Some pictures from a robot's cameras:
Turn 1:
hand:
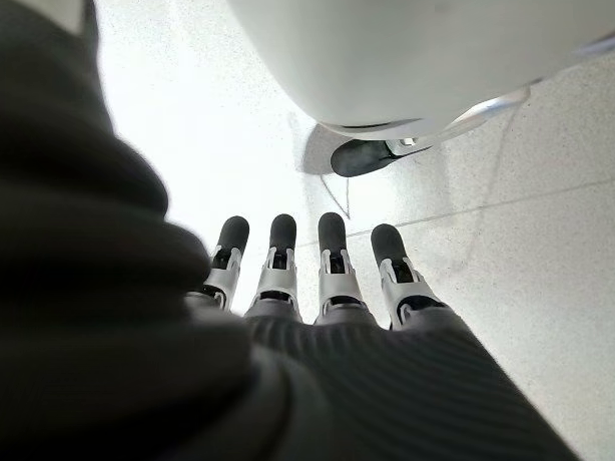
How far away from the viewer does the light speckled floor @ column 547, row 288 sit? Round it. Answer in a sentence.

It's 52 centimetres away.

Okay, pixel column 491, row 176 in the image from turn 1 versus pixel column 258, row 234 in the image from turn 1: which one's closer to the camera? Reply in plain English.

Pixel column 491, row 176 in the image from turn 1, by the look of it.

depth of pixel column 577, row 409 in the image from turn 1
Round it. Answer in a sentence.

Pixel column 577, row 409 in the image from turn 1 sits about 55 centimetres away.

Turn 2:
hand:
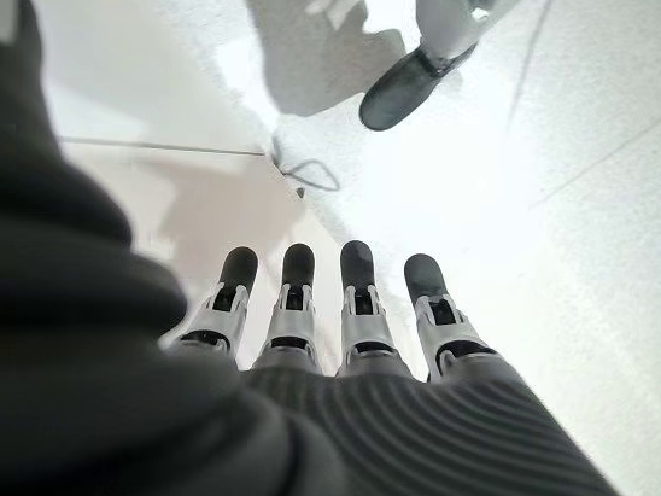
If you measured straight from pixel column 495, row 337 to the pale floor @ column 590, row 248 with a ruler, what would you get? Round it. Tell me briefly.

Somewhere around 18 centimetres.

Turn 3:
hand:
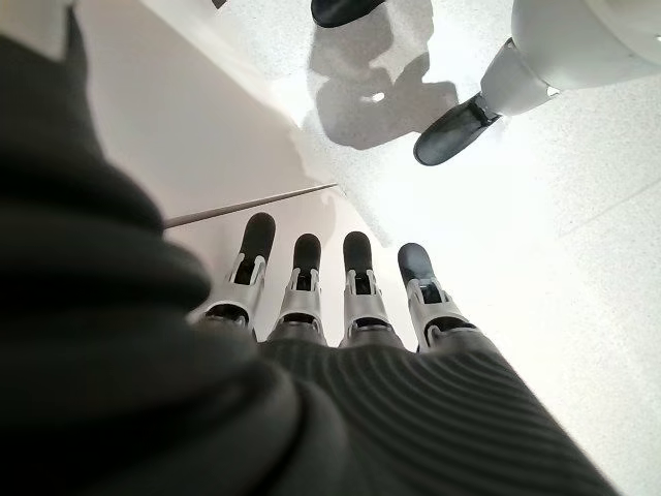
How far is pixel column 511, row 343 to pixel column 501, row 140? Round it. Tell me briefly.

36 centimetres or so.

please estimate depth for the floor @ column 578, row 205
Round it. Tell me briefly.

Looks like 49 centimetres.

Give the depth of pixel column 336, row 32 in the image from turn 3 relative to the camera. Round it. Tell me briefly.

52 centimetres.

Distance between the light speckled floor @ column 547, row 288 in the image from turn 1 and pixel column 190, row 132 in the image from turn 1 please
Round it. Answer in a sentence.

It's about 69 centimetres.

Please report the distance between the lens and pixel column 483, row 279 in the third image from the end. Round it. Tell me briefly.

Somewhere near 54 centimetres.

